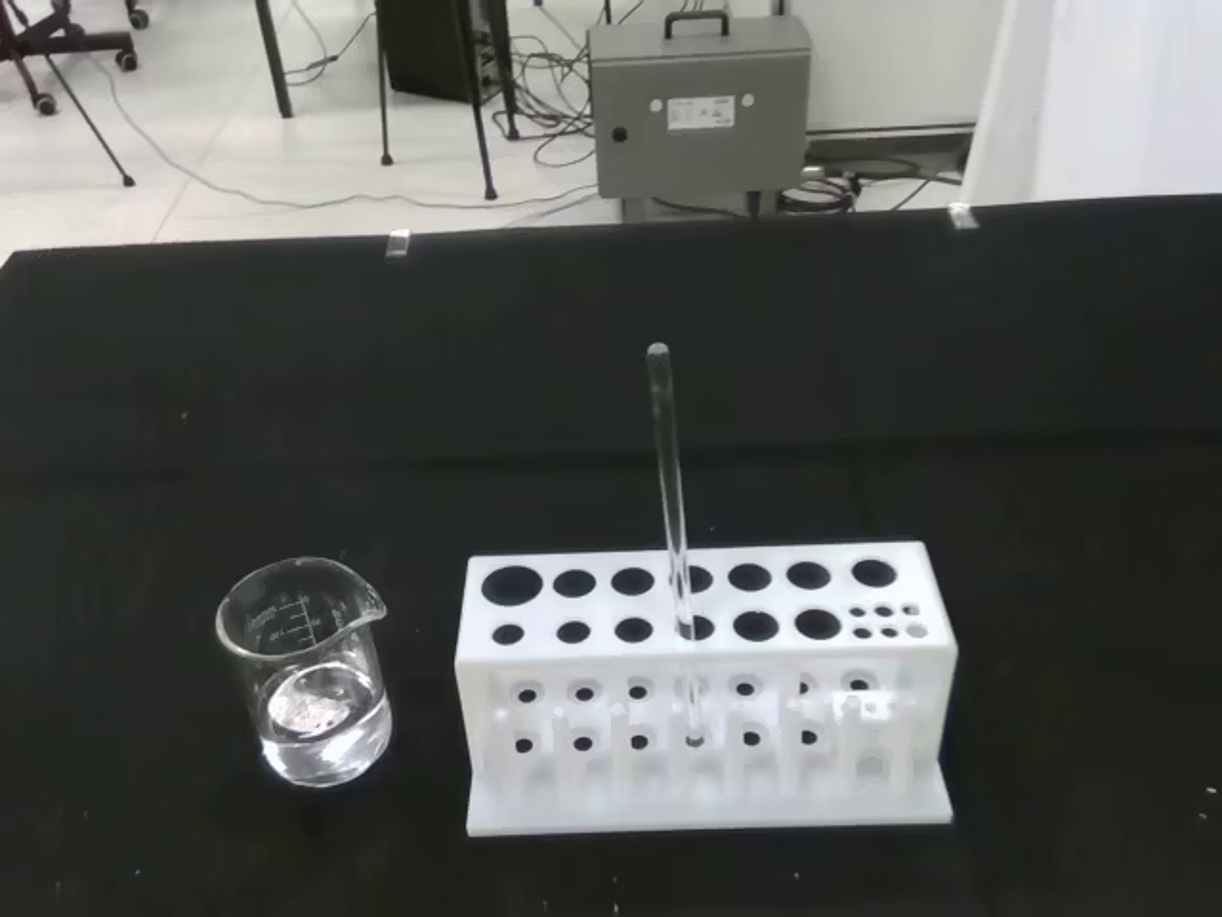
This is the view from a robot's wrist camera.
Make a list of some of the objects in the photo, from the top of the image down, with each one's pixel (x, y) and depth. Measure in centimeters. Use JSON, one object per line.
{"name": "gray metal box", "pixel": [684, 106], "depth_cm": 237.5}
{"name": "black cable", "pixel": [554, 123], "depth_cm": 309.5}
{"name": "black cable", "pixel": [833, 167], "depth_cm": 275.9}
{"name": "black cable", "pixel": [841, 197], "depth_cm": 268.1}
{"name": "glass stirring rod", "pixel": [659, 369], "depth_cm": 44.8}
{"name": "glass beaker", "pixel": [298, 637], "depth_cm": 60.2}
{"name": "white test tube rack", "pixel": [814, 688], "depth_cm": 54.0}

